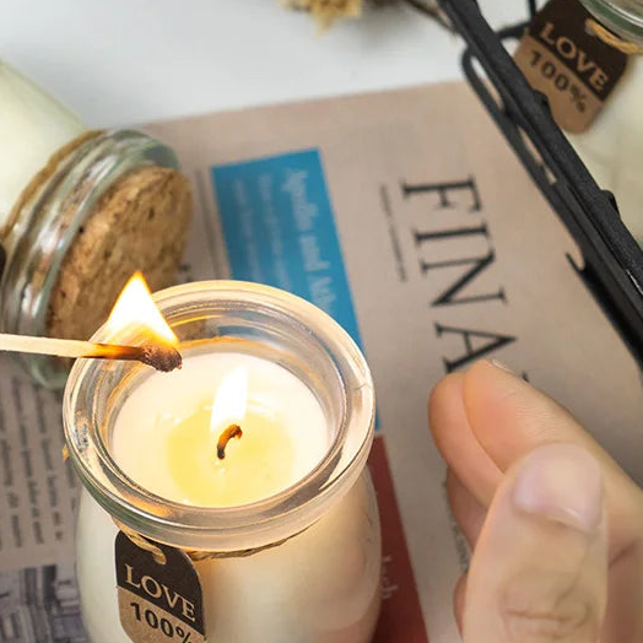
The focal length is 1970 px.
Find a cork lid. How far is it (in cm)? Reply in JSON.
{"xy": [122, 248], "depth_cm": 38.9}
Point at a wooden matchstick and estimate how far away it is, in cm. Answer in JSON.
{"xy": [30, 344], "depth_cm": 30.9}
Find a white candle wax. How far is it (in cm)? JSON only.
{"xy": [254, 594], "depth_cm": 33.2}
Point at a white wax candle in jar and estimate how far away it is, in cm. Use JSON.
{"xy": [230, 509], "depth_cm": 31.3}
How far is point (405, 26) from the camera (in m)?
0.455
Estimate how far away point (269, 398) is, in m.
0.347
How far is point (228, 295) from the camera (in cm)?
34.4
